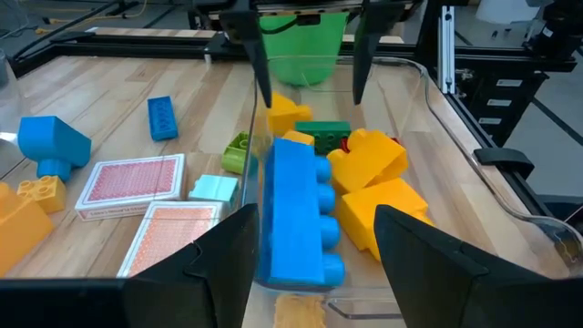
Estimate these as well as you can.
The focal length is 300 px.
| the green brick at <321, 132> left/right of gripper | right |
| fingertips → the long blue brick at <296, 214> | 5in |
| the green brick at <321, 132> offset from the jaw tips along pointing direction | 9in |
